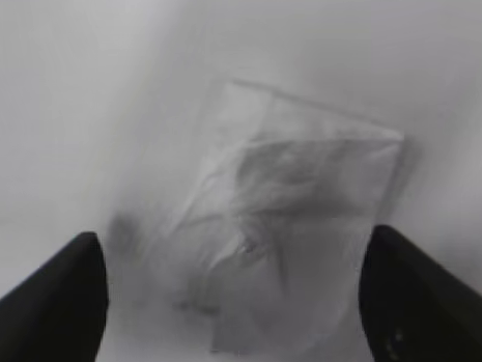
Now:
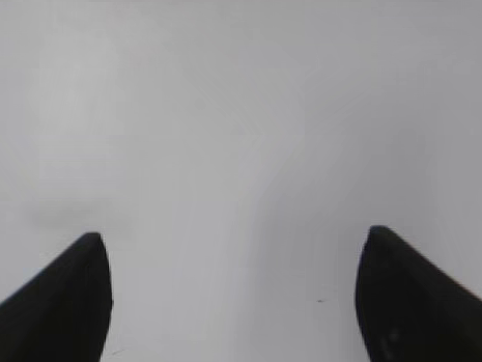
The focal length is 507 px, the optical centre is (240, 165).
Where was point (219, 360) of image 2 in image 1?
out of view
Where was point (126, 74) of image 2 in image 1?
out of view
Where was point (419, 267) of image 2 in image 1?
on the gripper
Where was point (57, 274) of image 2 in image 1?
on the gripper
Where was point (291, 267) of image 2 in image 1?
out of view
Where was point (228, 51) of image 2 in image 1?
out of view
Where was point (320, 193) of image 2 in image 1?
out of view
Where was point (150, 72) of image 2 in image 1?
out of view
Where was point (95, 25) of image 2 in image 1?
out of view
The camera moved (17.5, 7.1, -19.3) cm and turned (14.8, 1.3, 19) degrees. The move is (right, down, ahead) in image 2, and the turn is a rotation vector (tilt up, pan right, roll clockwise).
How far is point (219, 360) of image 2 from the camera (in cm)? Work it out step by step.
Match in image 1: out of view, so can't triangulate
Depth by eye: about 34.2 cm
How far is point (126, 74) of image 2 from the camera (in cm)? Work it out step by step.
Match in image 1: out of view, so can't triangulate
Depth by eye: about 33.0 cm
